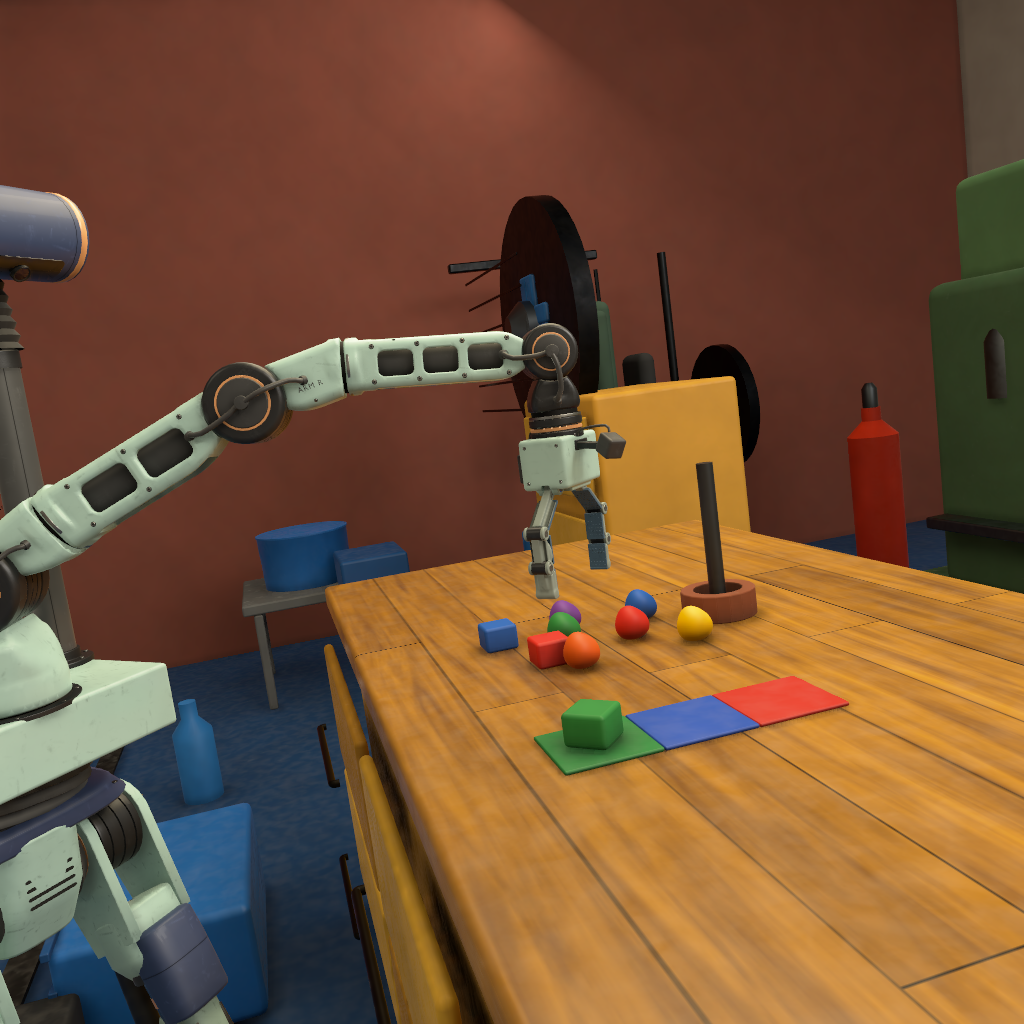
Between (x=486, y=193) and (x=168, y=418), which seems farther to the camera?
(x=486, y=193)

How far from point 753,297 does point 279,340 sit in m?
3.016

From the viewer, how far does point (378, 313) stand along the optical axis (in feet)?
17.689

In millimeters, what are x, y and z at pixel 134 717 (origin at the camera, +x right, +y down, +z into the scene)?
(-463, 252, 1137)

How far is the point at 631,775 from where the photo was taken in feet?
3.526

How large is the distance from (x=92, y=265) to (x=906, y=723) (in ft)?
16.304

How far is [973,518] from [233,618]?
3863 mm

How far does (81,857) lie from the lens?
46.11 inches

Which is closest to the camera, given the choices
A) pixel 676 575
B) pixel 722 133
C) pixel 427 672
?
pixel 427 672

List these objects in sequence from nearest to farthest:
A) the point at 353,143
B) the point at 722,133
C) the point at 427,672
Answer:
the point at 427,672
the point at 353,143
the point at 722,133

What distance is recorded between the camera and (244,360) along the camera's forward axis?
5218 millimetres

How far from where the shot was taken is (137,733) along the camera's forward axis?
1139 millimetres

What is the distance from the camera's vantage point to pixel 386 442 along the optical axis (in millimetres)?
5476

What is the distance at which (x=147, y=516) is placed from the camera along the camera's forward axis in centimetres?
515.9

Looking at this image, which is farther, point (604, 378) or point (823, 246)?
point (823, 246)

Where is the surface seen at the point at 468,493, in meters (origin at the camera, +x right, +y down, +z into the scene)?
(-0.265, -0.112, 5.638)

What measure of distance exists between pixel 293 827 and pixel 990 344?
3.113 meters

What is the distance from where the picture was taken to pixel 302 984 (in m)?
2.186

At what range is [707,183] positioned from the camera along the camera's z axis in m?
5.862

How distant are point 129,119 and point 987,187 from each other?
419.6 centimetres

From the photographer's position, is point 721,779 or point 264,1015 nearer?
point 721,779

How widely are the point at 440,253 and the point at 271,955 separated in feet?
13.437

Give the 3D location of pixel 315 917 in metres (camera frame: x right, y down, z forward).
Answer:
(-0.523, 1.079, 2.468)
